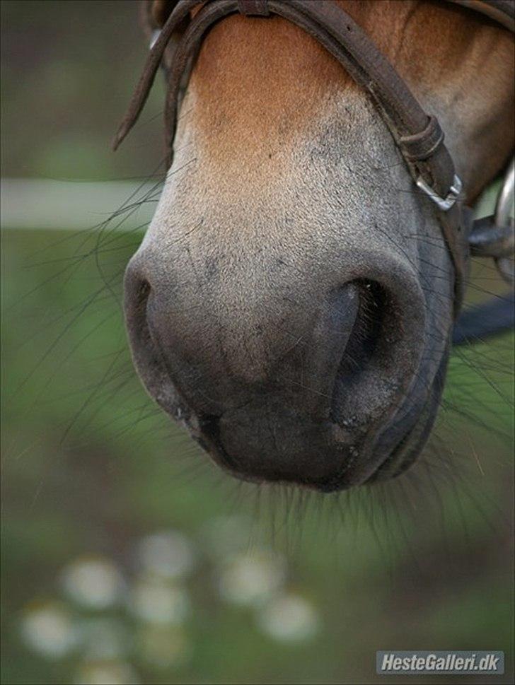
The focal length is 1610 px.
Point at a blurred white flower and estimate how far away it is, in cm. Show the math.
Pixel: (252, 577)
Edge pixels: (219, 590), (285, 564)
Apparent span = √((285 - 219)² + (590 - 564)²) = 71 px
Actual span ≈ 4.6 cm
Depth = focal length × actual span / apparent span = 1610 × 4.6 / 71 = 104.3 cm
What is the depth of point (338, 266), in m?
0.57
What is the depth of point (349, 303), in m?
0.57
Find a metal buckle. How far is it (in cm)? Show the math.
Pixel: (437, 198)
Edge pixels: (417, 186), (458, 195)
Apparent span = √((458 - 417)² + (195 - 186)²) = 42 px
Actual span ≈ 1.6 cm
Depth = focal length × actual span / apparent span = 1610 × 1.6 / 42 = 61.3 cm
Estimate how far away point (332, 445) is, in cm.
59.5
